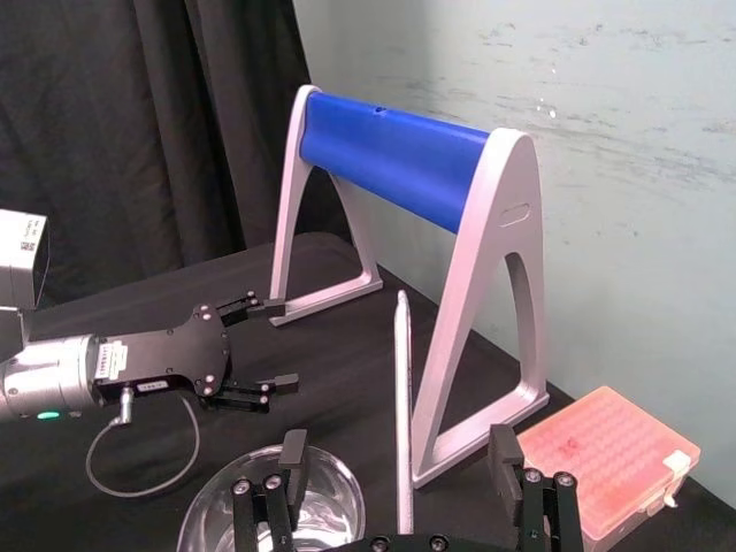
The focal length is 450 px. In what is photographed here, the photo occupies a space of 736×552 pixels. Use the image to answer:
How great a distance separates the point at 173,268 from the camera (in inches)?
44.03

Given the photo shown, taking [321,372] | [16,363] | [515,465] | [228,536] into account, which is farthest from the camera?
[321,372]

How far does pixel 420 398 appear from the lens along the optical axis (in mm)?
348

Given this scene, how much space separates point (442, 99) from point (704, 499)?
73.2 cm

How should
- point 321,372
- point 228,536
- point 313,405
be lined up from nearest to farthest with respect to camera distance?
point 228,536 < point 313,405 < point 321,372

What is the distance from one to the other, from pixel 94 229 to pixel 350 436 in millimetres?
990

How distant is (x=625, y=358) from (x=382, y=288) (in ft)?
1.282

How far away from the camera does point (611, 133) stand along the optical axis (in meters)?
0.595

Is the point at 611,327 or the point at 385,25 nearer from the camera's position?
the point at 611,327

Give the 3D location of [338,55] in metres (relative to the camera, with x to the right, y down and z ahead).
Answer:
(-0.084, -0.562, 1.111)

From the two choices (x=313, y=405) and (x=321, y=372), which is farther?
(x=321, y=372)

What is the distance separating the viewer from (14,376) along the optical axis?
0.312 metres

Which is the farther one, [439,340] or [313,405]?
[313,405]

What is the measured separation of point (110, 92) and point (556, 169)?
906mm

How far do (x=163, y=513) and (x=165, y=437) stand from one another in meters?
0.082

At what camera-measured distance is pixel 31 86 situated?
942mm

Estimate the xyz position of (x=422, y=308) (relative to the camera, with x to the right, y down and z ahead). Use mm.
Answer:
(66, 34, 601)

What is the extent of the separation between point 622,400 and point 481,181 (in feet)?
0.761

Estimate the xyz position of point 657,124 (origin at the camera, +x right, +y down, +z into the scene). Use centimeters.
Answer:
(34.5, -19.2, 54.3)

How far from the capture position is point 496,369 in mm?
492

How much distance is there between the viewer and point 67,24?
90.3cm

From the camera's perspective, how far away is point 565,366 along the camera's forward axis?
2.645 feet

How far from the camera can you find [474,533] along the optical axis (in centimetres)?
34.1
